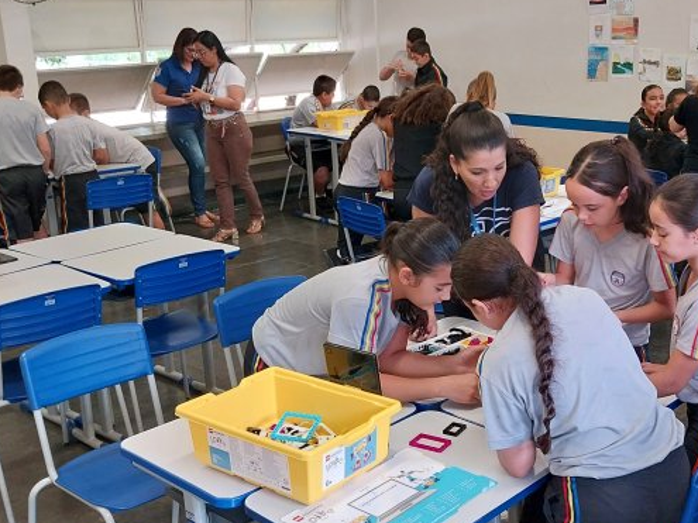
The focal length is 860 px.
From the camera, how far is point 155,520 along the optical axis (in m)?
3.08

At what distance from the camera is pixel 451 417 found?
7.12 feet

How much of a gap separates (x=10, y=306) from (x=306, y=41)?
23.6 feet

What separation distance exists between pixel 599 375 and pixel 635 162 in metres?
0.98

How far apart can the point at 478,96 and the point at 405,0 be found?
13.0 ft

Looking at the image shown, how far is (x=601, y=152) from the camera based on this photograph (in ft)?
8.19

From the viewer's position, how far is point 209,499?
1810 millimetres

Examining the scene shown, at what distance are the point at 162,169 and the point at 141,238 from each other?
14.4 ft

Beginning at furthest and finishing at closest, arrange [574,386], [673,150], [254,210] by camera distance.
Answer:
[254,210] → [673,150] → [574,386]

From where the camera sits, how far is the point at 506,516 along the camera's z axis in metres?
2.88

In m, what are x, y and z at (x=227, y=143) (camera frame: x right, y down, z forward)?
(-0.99, -0.97, 6.99)

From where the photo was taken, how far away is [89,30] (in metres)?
7.86

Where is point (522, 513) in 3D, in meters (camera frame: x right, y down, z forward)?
(0.51, 0.74, 2.54)

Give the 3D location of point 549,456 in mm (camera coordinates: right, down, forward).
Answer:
(429, 417, 1859)

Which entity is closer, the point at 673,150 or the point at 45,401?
the point at 45,401

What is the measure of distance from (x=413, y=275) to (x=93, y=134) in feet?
15.7

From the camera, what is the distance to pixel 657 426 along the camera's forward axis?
1.84 metres

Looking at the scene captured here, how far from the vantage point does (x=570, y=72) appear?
7909 mm

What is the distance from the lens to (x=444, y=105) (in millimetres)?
4538

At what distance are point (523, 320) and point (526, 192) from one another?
112cm

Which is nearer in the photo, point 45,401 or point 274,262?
point 45,401

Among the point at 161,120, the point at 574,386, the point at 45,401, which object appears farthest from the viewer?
the point at 161,120

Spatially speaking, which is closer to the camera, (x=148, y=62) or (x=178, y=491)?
(x=178, y=491)
